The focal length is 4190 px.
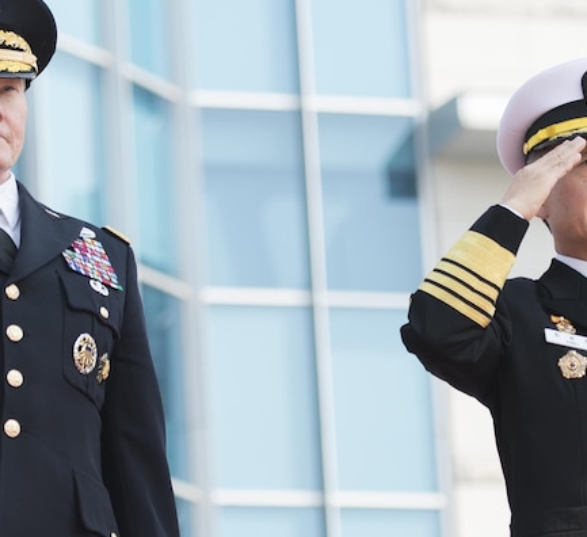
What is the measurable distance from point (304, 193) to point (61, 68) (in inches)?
111

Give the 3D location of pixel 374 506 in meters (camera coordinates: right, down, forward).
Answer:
(0.52, 1.53, 26.90)

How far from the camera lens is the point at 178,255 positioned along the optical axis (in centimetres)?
2687

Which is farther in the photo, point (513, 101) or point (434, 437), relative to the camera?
point (434, 437)

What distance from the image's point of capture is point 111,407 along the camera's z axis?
746 centimetres

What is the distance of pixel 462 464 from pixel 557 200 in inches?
753

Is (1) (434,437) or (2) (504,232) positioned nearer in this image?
(2) (504,232)

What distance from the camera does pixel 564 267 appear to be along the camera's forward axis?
26.7 ft

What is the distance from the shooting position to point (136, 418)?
7449 millimetres

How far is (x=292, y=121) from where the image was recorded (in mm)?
27854

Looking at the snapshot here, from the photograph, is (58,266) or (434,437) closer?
(58,266)

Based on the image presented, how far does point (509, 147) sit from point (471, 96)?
18975 mm

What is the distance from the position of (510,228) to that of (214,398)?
18.8m

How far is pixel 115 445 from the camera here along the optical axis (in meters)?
7.41

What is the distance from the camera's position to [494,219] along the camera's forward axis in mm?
7781

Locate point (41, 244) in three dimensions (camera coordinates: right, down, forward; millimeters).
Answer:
(-448, -42, 7438)

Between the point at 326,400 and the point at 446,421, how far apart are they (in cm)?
85

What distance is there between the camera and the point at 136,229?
1029 inches

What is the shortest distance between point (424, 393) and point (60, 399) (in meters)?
20.4

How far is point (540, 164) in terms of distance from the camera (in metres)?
7.93

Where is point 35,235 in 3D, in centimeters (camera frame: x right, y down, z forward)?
(-46, -6, 746)
